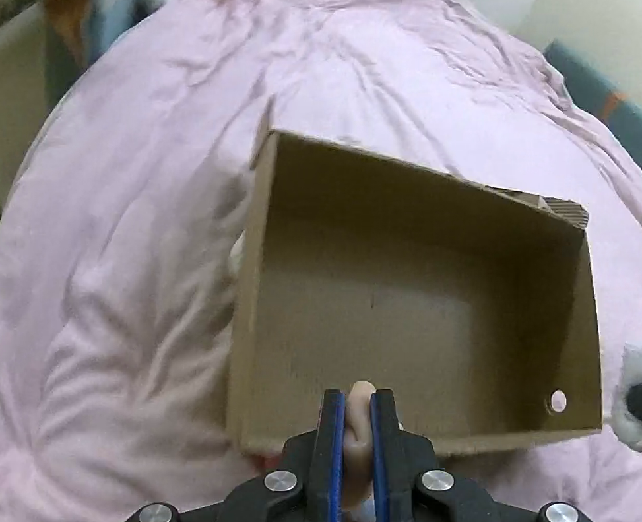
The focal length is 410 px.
> distance from camera to the point at (460,407)? (Unit: centimeters)
32.2 cm
> From the camera, how far is the point at (391,257)? (Unit: centimeters)
35.8 cm
> In this picture, how far from the camera is the point at (221,216)? (Unit: centimeters)
37.6 cm
> What depth does the camera see the point at (287,275) at? (Unit: centimeters)
32.4 cm
